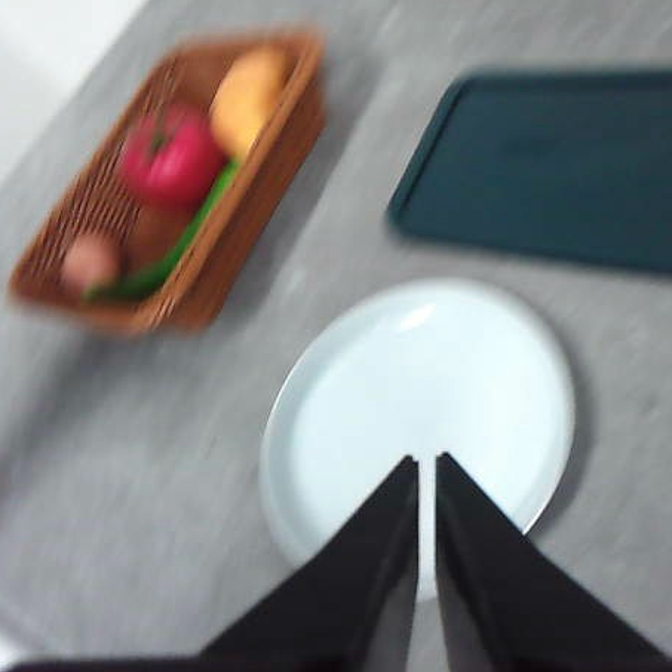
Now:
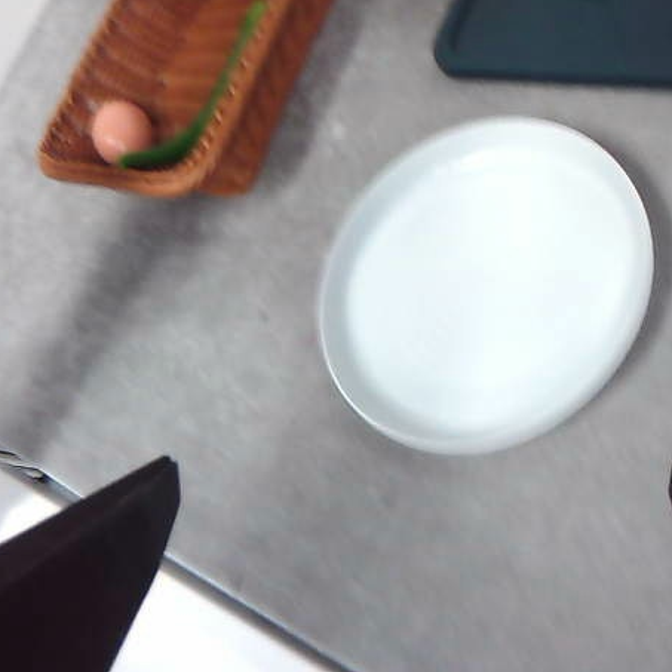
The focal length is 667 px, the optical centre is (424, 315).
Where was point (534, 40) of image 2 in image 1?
[477, 213]
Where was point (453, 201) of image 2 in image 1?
[398, 350]
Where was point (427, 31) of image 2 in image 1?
[385, 194]
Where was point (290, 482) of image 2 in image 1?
[220, 626]
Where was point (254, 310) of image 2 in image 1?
[202, 444]
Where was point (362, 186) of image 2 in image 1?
[316, 329]
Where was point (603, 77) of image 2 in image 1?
[534, 251]
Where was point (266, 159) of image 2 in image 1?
[228, 297]
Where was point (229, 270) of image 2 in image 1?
[181, 402]
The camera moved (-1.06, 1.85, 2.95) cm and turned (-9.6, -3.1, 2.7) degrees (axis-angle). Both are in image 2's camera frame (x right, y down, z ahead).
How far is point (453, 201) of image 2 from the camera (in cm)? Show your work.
In image 1: (398, 350)
Lens distortion: small
Corrected for the turn = (398, 350) rotated by (9.6, 3.1, -2.7) degrees = (433, 238)
Parallax in y = 238 - 201 = 37 px
Pixels from centre = 238 - 315 = -77 px
Depth = (focal length * move down - pixels from centre * move ahead) / parallax = (667 * 1.85 - (-77) * 2.95) / 37 = (1233.95 - (-227.15)) / 37 = 1461.1 / 37 = 39.5 cm
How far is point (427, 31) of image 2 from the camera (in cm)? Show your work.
In image 1: (385, 194)
Lens distortion: small
Corrected for the turn = (385, 194) rotated by (9.6, 3.1, -2.7) degrees = (412, 75)
Parallax in y = 75 - 31 = 44 px
Pixels from centre = 75 - 315 = -240 px
Depth = (focal length * move down - pixels from centre * move ahead) / parallax = (667 * 1.85 - (-240) * 2.95) / 44 = (1233.95 - (-708)) / 44 = 1941.95 / 44 = 44.1 cm
